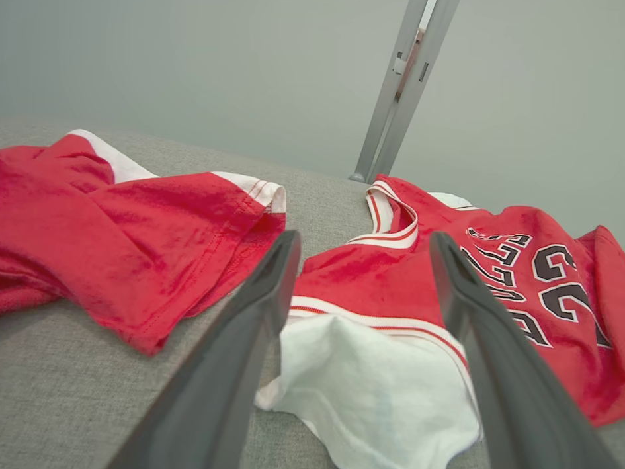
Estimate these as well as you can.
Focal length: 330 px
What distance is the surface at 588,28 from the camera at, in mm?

518 mm

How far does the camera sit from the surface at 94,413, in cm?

15.9 cm

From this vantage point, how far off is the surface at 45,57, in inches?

23.9 in

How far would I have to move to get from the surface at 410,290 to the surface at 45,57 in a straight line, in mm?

762 mm

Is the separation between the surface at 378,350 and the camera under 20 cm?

yes

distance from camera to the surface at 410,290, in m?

0.219 m

